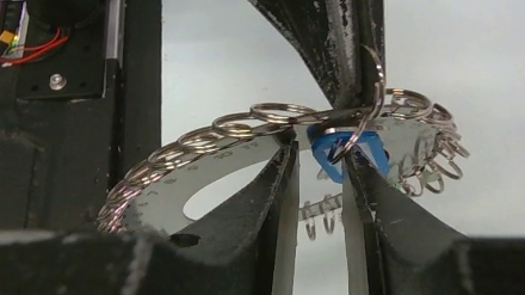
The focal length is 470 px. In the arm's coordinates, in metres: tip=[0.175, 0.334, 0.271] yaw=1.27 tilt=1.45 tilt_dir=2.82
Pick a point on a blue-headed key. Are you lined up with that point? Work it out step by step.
Blue-headed key: at (338, 151)
Spot straight below the gripper: (320, 153)
Offset right in the picture ≈ 0.004 m
Offset up in the picture ≈ -0.003 m
Picture right, in the arm's axes = (cos(yaw), sin(yaw)) = (cos(1.27), sin(1.27)) = (0.296, 0.955)
Picture up, in the arm's axes = (-sin(yaw), cos(yaw)) = (-0.955, 0.296)
Move = offset right × picture right + offset up × picture up = 0.004 × (0.296, 0.955) + (-0.003) × (-0.955, 0.296) = (0.004, 0.003) m
New position = tip + move = (0.175, 0.334) + (0.004, 0.003) = (0.179, 0.337) m
Distance to move = √(0.004² + 0.003²) = 0.005 m
Lined up (within 0.02 m)? 0.005 < 0.02, so yes
